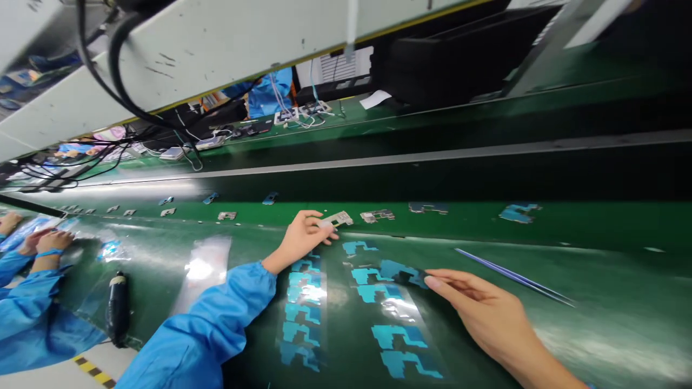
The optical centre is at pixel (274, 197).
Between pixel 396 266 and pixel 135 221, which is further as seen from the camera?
pixel 135 221

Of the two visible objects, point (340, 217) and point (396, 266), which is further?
point (340, 217)

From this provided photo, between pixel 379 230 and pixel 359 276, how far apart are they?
139mm

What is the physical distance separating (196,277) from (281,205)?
34.7 cm

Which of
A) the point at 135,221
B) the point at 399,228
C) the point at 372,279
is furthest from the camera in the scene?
the point at 135,221

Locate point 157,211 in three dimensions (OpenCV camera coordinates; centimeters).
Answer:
(-51.8, 8.1, 76.1)

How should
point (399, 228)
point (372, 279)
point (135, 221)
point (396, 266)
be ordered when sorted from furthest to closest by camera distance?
point (135, 221)
point (399, 228)
point (372, 279)
point (396, 266)

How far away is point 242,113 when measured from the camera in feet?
5.223

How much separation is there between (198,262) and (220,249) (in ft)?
0.245

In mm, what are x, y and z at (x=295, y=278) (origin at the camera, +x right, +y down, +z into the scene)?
(47, 233, 373)

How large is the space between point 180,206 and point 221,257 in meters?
0.402

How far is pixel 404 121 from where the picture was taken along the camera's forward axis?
652 millimetres

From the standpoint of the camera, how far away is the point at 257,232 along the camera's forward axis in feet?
1.610

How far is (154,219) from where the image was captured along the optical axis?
0.714 meters

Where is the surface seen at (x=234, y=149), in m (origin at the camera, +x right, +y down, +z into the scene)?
(-0.236, -0.374, 1.015)

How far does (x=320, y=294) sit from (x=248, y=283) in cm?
14.7

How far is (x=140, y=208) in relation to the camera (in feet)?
2.736

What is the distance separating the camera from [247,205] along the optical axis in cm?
60.0

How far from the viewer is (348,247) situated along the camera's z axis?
381 mm

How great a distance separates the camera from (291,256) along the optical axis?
1.057 feet

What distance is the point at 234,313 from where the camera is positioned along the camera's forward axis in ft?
0.939

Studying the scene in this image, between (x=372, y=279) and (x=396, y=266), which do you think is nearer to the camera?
(x=396, y=266)

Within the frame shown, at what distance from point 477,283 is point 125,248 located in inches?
37.07
